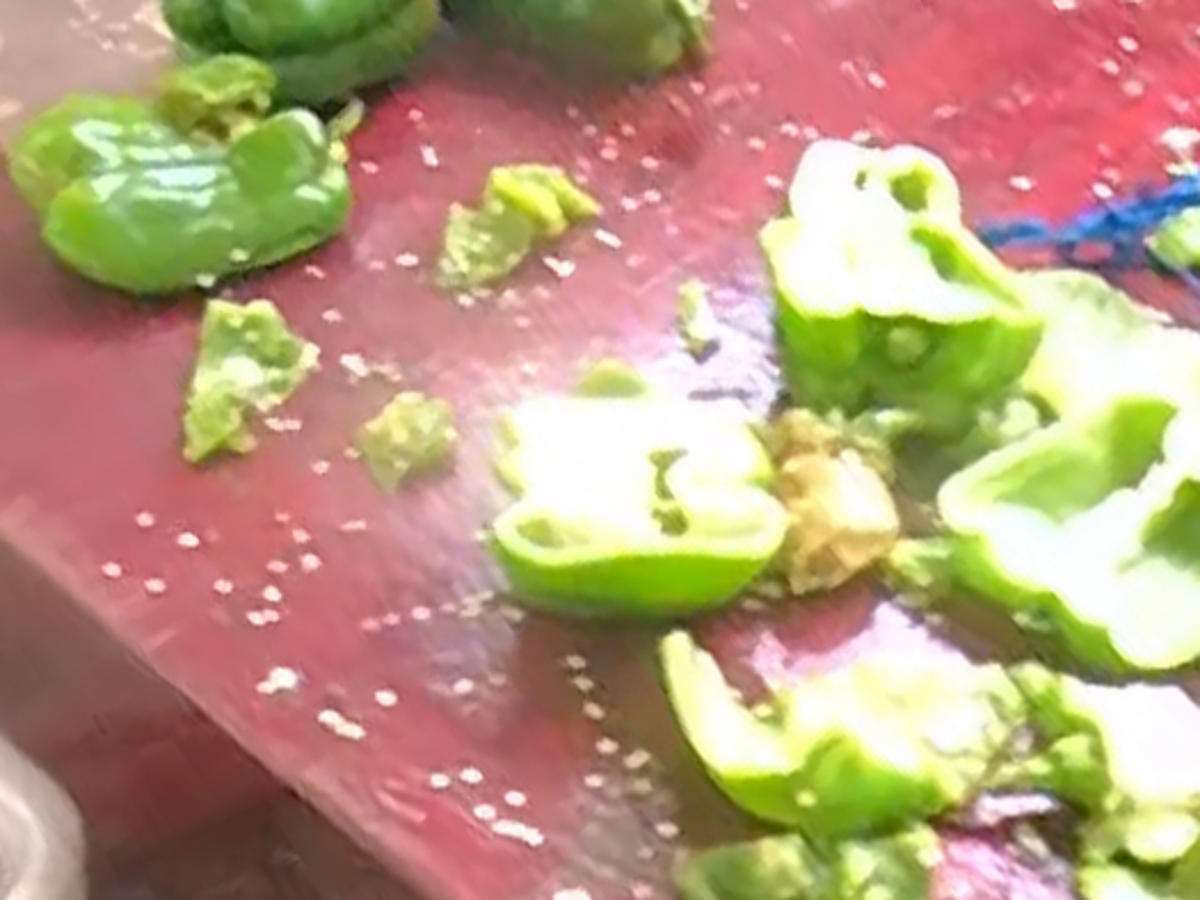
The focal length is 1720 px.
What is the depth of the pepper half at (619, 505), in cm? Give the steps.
Opposite edges: (487, 530), (787, 529)
Physical span ≈ 9.3 cm
Span in the image = √((787 - 487)² + (530 - 529)²) = 300 px
Depth = focal length × physical span / span in the image = 1720 × 9.3 / 300 = 53.3 cm
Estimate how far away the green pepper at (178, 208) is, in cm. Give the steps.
Opposite edges: (18, 189), (352, 189)
Physical span ≈ 13.8 cm
Span in the image = 352 - 18 = 334 px
Depth = focal length × physical span / span in the image = 1720 × 13.8 / 334 = 71.1 cm
